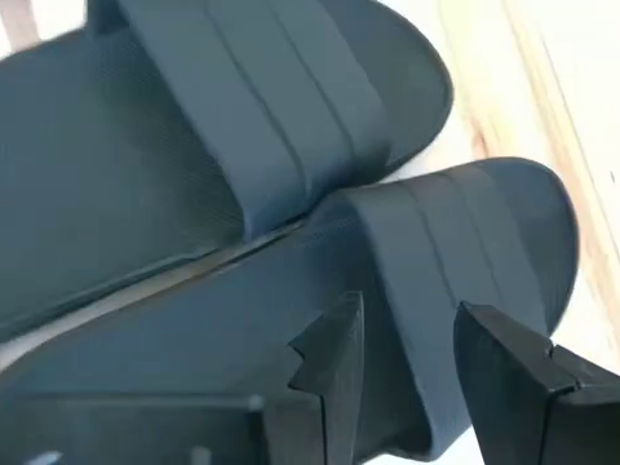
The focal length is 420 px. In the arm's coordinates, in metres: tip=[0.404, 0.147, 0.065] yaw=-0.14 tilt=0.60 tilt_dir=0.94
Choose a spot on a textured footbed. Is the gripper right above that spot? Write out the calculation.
Textured footbed: at (96, 204)
Spot straight below the gripper: (383, 306)
Error right in the picture ≈ -0.089 m
Error up in the picture ≈ 0.033 m
Picture right, in the arm's axes = (cos(yaw), sin(yaw)) = (cos(-0.14), sin(-0.14)) = (0.990, -0.140)
Picture up, in the arm's axes = (-sin(yaw), cos(yaw)) = (0.140, 0.990)
Move = error right × picture right + error up × picture up = -0.089 × (0.990, -0.140) + 0.033 × (0.140, 0.990) = (-0.083, 0.045) m
Target = tip + move = (0.404, 0.147) + (-0.083, 0.045) = (0.321, 0.192) m
Distance to move = √((-0.083)² + 0.045²) = 0.094 m
Lined up (within 0.02 m)? 0.094 ≥ 0.02, so no
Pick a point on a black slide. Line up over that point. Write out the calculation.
Black slide: at (162, 133)
Spot straight below the gripper: (383, 306)
Error right in the picture ≈ -0.071 m
Error up in the picture ≈ 0.061 m
Picture right, in the arm's axes = (cos(yaw), sin(yaw)) = (cos(-0.14), sin(-0.14)) = (0.990, -0.140)
Picture up, in the arm's axes = (-sin(yaw), cos(yaw)) = (0.140, 0.990)
Move = error right × picture right + error up × picture up = -0.071 × (0.990, -0.140) + 0.061 × (0.140, 0.990) = (-0.062, 0.070) m
Target = tip + move = (0.404, 0.147) + (-0.062, 0.070) = (0.342, 0.217) m
Distance to move = √((-0.062)² + 0.070²) = 0.094 m
Lined up before moving (within 0.02 m)? 0.094 ≥ 0.02, so no
